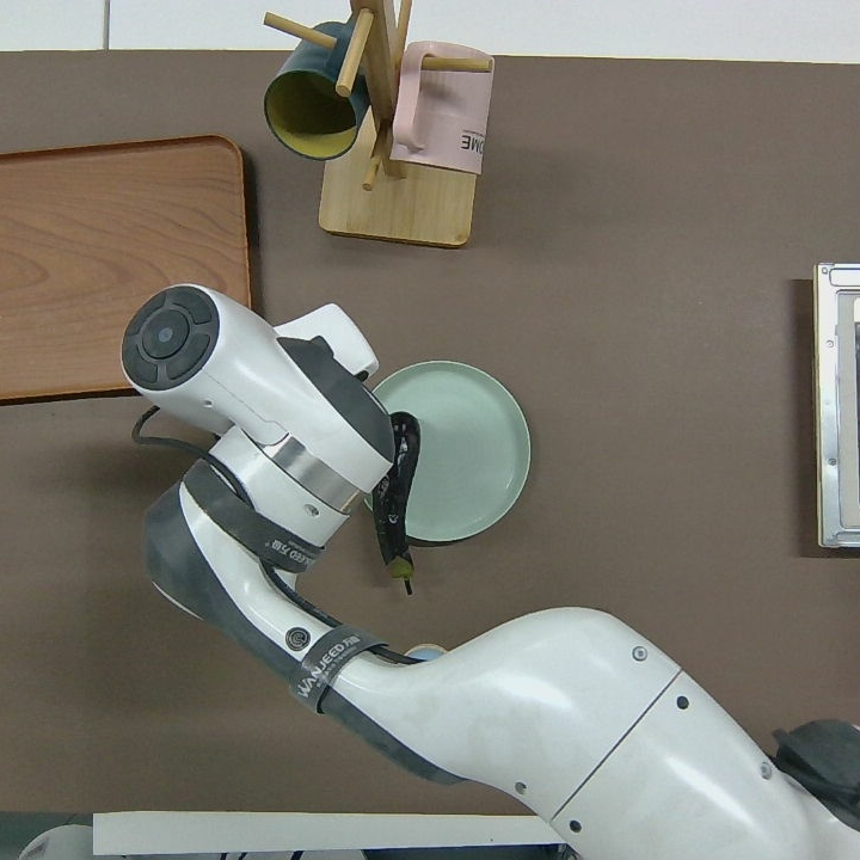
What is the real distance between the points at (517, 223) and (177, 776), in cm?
66.6
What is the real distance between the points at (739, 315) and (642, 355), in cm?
11.5
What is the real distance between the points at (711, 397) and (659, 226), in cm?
19.2
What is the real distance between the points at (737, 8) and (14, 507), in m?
0.935
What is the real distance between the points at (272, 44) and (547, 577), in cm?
63.7
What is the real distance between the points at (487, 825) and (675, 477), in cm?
39.9
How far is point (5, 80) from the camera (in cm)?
88.3
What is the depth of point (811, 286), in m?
0.841
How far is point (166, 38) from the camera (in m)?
0.885
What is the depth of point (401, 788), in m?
0.817
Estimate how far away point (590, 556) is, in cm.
84.4
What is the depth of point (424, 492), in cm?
84.4
